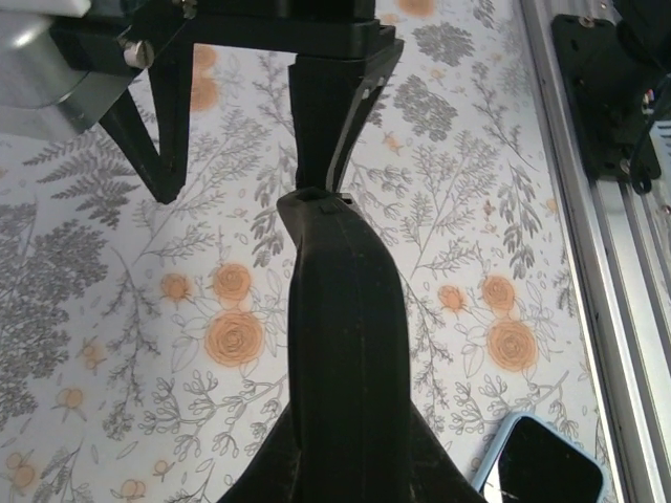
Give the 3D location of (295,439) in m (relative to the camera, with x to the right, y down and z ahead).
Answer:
(-0.006, 0.028, 0.068)

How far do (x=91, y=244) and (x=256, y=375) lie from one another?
5.95 inches

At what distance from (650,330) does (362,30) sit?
357mm

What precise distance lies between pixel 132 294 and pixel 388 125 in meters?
0.250

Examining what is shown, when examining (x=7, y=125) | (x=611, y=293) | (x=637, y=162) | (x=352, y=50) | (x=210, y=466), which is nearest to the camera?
(x=7, y=125)

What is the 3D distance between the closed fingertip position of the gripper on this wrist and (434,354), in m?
0.245

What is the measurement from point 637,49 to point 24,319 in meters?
0.510

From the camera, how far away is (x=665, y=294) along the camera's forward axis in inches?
14.48

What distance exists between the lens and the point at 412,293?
13.50 inches

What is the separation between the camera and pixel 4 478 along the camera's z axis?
0.871ft

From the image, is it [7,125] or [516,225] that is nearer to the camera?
[7,125]

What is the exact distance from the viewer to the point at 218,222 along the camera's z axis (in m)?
0.345

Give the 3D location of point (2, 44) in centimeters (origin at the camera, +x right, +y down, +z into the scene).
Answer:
(-5.8, -3.6, 7.9)

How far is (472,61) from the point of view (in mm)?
446

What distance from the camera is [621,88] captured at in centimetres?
39.9

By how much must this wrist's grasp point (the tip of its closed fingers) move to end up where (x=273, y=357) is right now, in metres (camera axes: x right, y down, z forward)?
(-0.046, 0.039, 0.217)

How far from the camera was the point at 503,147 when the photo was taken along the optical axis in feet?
1.342

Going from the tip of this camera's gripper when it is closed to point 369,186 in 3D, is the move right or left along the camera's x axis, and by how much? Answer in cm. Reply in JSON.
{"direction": "right", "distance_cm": 2.5}

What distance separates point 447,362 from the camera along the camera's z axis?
12.84 inches

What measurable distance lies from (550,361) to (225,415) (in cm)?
23.7

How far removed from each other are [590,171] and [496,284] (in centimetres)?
15.1

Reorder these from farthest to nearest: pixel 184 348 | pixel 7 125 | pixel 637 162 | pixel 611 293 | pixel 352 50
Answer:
pixel 637 162
pixel 611 293
pixel 184 348
pixel 352 50
pixel 7 125

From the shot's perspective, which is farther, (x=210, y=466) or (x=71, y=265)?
(x=71, y=265)

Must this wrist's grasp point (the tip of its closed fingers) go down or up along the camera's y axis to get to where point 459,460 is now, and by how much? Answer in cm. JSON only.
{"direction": "down", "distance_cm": 10.6}

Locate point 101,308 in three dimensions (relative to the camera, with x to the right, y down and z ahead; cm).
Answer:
(-15.9, 3.9, 30.9)

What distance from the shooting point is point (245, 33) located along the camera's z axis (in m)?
0.131

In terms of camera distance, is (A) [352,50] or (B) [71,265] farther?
(B) [71,265]
